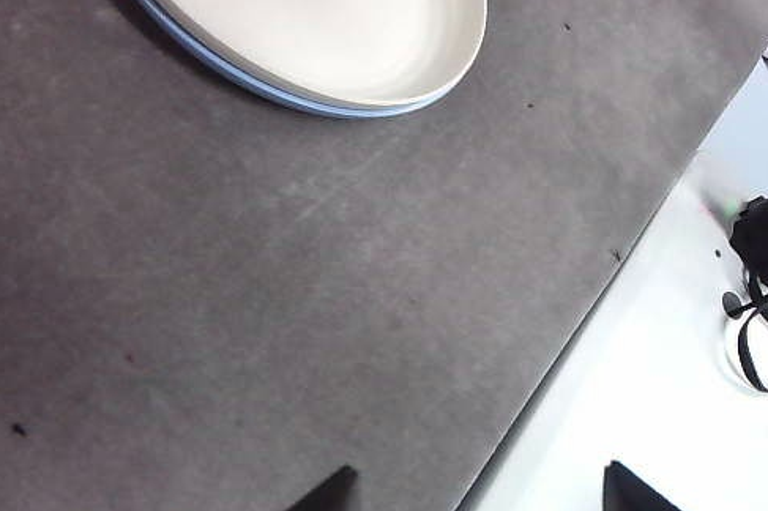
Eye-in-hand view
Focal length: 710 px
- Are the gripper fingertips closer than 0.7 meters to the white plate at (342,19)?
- yes
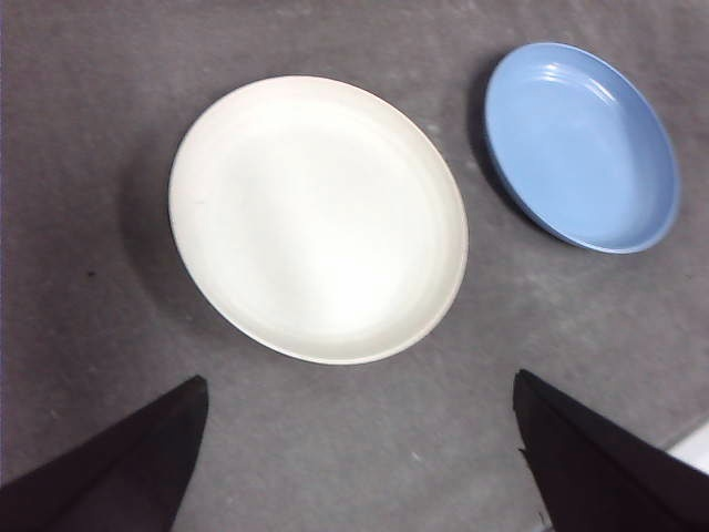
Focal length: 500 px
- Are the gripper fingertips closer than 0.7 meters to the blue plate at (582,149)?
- yes
